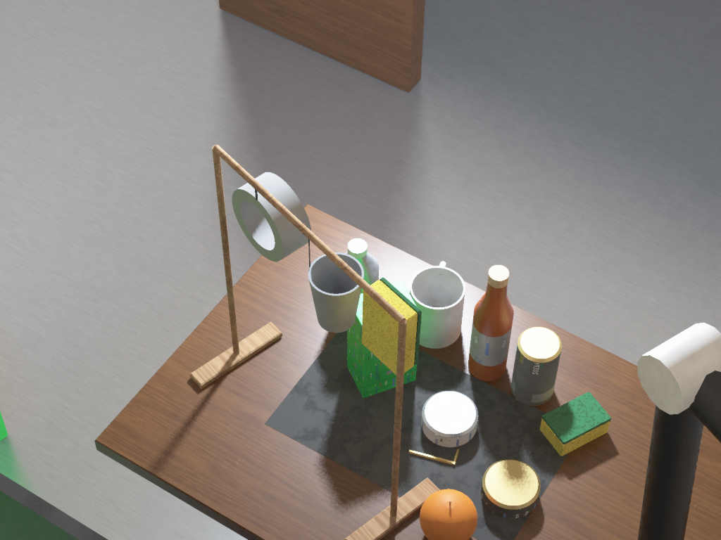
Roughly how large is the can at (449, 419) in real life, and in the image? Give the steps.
Real span ≈ 8.7 cm
Endpoints: (449, 391), (449, 446)
Apparent span = 446 - 391 = 55 px
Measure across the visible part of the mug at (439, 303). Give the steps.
Real span ≈ 12.9 cm
Endpoints: (432, 266), (448, 345)
Apparent span = √((448 - 432)² + (345 - 266)²) = 81 px
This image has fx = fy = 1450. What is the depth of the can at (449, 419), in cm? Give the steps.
Distance = focal length × real span / apparent span = 1450 × 8.7 / 55 = 229.4 cm
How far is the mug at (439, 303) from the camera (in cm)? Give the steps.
Distance = focal length × real span / apparent span = 1450 × 12.9 / 81 = 230.9 cm
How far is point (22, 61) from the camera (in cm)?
392.5
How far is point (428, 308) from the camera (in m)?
2.223
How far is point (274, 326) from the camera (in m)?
2.309
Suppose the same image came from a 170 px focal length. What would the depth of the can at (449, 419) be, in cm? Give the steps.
Distance = focal length × real span / apparent span = 170 × 8.7 / 55 = 26.9 cm
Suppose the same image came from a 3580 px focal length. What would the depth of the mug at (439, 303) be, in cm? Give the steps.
Distance = focal length × real span / apparent span = 3580 × 12.9 / 81 = 570.1 cm
